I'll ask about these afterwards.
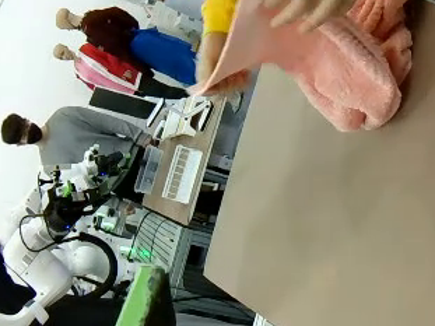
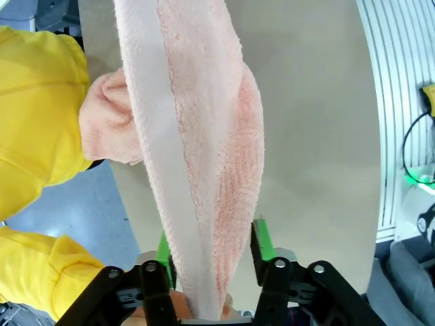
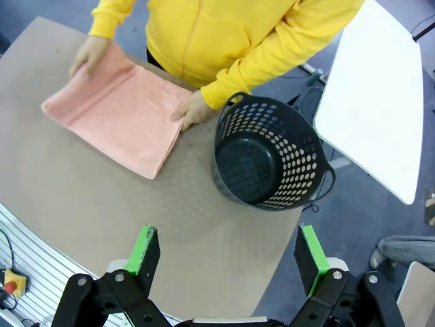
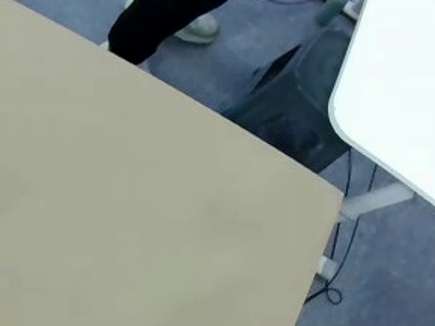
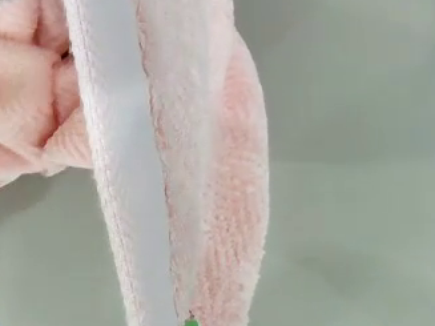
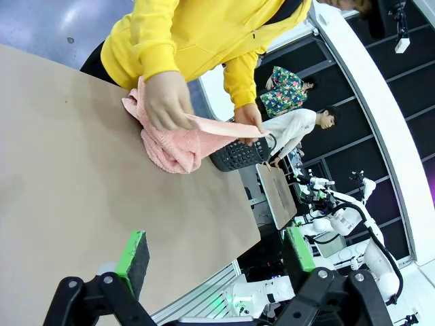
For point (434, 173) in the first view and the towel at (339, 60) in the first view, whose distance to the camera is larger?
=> towel at (339, 60) in the first view
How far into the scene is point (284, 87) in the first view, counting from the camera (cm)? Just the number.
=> 109
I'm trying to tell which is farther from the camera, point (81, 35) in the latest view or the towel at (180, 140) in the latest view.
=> point (81, 35) in the latest view
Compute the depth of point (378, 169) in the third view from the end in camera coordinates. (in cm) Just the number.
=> 190
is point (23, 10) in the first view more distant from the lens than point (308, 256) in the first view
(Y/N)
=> Y
